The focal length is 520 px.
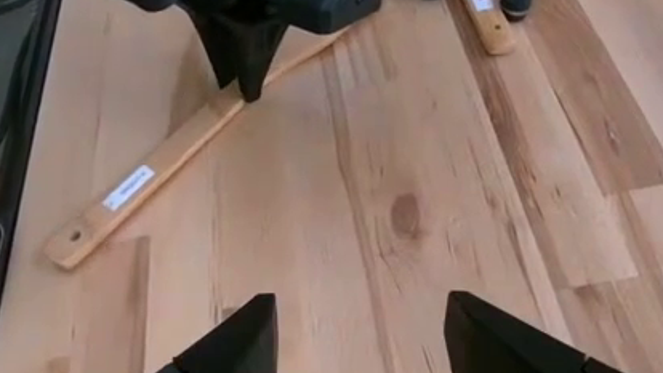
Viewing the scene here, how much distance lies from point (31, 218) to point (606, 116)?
37.6 cm

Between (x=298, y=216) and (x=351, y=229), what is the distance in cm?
3.4

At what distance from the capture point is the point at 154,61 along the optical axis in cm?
40.7

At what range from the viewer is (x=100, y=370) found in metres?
0.276

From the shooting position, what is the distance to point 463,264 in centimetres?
28.4

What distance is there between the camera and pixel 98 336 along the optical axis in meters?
0.288

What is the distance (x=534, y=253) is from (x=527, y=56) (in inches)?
5.83

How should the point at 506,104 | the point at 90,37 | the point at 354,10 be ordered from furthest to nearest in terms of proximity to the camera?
the point at 90,37 > the point at 506,104 > the point at 354,10

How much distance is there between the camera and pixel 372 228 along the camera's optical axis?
0.304 m

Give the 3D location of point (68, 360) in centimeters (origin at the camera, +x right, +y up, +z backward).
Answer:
(-14.8, -9.8, -28.2)

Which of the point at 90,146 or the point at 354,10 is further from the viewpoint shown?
the point at 90,146

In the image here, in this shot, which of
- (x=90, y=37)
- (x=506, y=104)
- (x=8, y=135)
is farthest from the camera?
(x=90, y=37)

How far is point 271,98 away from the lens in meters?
0.369

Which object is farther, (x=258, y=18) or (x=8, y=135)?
(x=8, y=135)

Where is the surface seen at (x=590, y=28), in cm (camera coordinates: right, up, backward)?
(17.8, 10.9, -36.6)

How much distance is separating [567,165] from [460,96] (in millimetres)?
82

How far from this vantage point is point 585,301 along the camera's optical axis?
10.42 inches

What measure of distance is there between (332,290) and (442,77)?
0.553 feet

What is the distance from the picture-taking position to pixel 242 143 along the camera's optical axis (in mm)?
351

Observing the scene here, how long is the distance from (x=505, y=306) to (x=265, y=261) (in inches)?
5.30

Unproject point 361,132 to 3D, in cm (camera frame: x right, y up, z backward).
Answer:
(1.9, 3.5, -34.3)

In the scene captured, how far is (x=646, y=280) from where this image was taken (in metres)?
0.266

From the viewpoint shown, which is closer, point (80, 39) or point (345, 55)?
point (345, 55)
